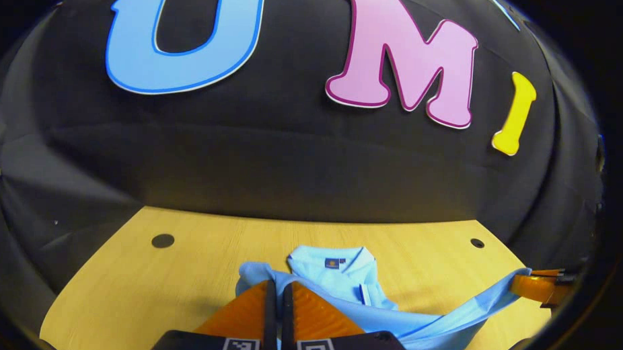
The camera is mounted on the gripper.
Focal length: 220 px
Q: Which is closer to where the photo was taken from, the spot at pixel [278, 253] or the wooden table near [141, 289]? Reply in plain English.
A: Comparing how far the spot at pixel [278, 253] and the wooden table near [141, 289] are from the camera, the nearer is the wooden table near [141, 289].
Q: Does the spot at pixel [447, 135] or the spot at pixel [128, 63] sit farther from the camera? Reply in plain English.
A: Of the pair the spot at pixel [447, 135] and the spot at pixel [128, 63], the one farther out is the spot at pixel [447, 135].
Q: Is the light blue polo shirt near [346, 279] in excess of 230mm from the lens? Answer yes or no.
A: yes
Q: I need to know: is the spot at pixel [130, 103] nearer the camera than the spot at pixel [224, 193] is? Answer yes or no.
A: yes
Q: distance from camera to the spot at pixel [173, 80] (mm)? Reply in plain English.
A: From the viewpoint of this photo, the spot at pixel [173, 80] is 264mm away.
